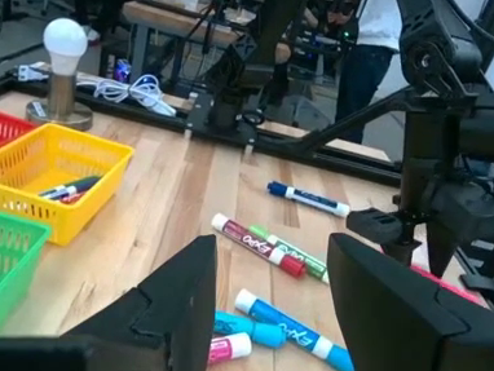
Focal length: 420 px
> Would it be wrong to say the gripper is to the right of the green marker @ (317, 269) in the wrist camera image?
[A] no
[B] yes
B
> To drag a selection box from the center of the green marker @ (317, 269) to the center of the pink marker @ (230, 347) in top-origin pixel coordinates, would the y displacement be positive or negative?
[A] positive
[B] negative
A
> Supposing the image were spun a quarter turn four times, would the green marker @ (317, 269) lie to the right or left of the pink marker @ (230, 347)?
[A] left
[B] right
B
